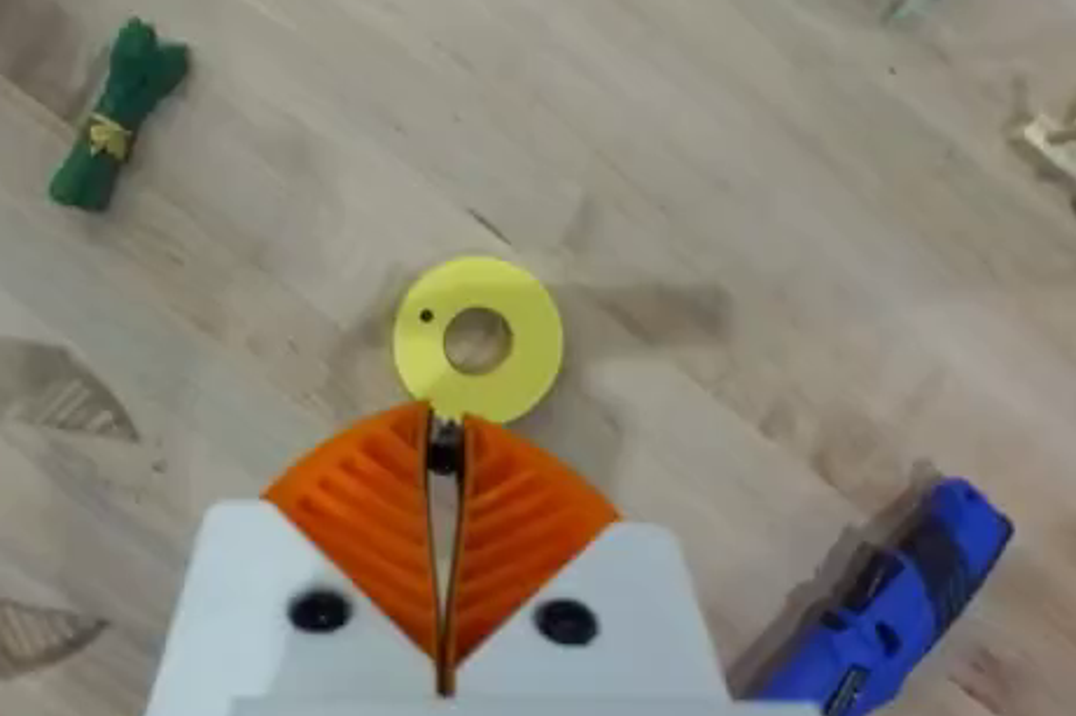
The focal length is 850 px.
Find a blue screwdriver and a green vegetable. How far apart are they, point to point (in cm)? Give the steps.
Blue screwdriver: at (876, 616), depth ~ 43.6 cm
Green vegetable: at (117, 113), depth ~ 43.1 cm
Gap in the image plane ~ 46.3 cm
Depth gap = 43.6 - 43.1 = 0.5 cm
Straight-line distance = sqrt(gap in the image plane**2 + depth gap**2) = sqrt(46.3**2 + 0.5**2) = 46.3 cm
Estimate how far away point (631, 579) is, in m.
0.138
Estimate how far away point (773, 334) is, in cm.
46.2
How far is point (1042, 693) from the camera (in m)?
0.477
